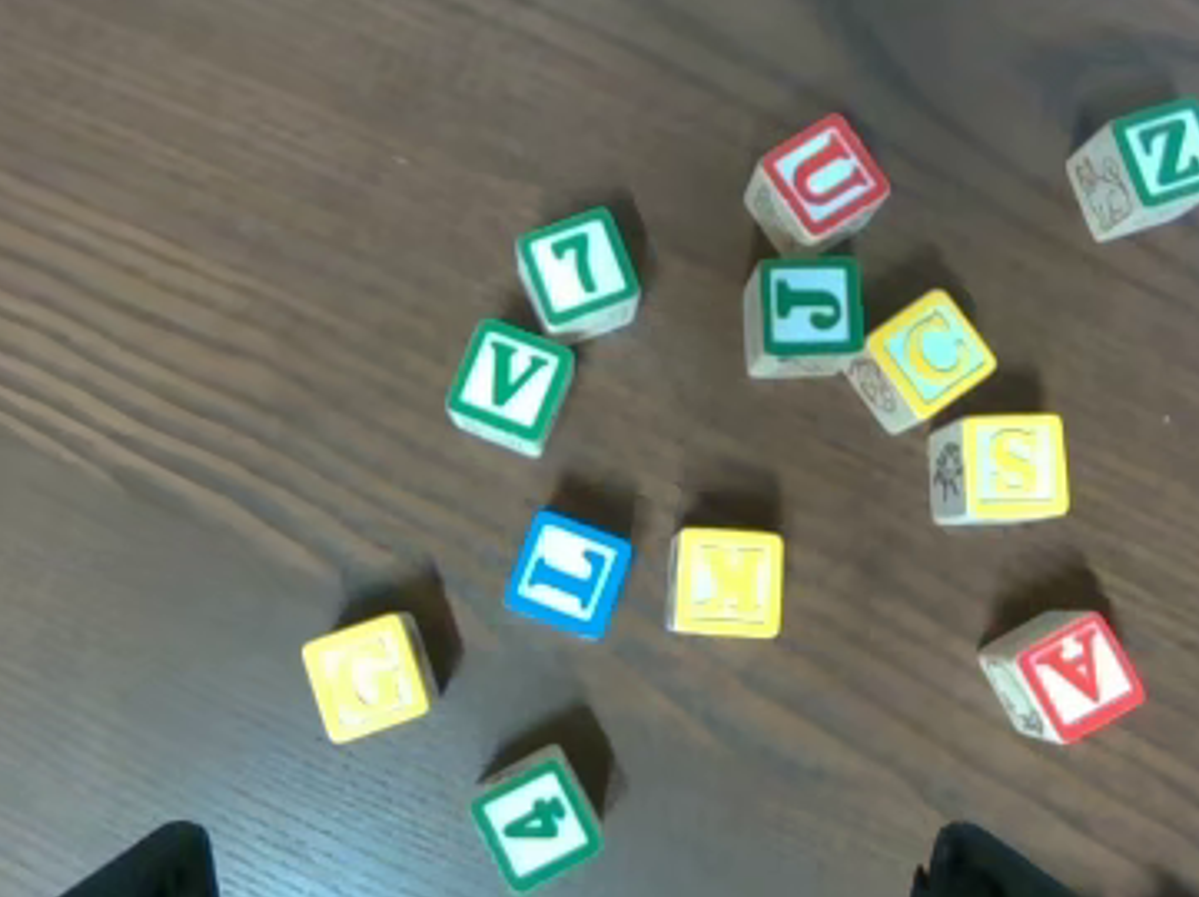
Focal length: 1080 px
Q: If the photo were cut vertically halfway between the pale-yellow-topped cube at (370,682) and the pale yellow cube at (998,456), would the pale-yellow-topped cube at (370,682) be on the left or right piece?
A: left
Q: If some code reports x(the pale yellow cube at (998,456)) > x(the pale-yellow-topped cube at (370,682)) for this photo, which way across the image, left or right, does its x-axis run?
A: right
